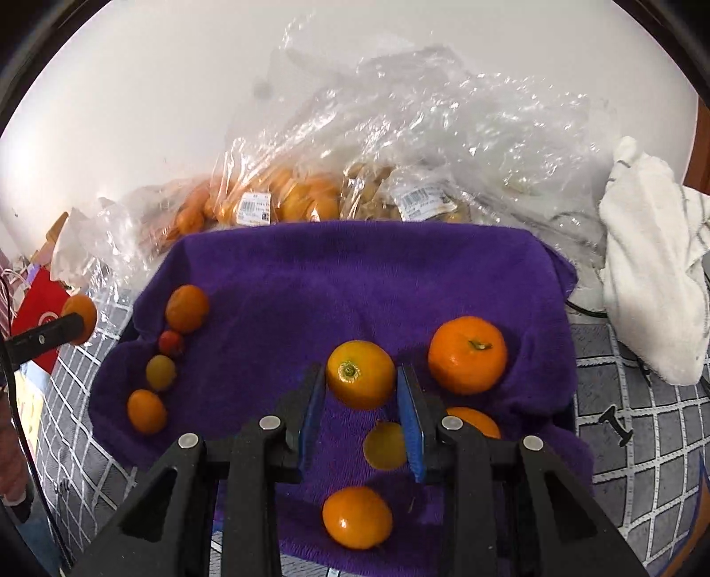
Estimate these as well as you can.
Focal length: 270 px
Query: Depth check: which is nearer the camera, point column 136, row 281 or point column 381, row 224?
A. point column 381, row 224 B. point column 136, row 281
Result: A.
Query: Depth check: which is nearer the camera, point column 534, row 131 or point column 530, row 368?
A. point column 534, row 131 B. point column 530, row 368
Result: B.
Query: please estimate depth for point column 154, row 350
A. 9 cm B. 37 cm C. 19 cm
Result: C.
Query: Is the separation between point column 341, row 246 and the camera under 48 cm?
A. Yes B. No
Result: A.
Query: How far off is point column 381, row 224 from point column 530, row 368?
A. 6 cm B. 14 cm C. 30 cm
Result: B.
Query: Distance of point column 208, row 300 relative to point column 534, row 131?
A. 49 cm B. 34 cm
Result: B.
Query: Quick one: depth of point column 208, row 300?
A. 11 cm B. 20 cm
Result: B.
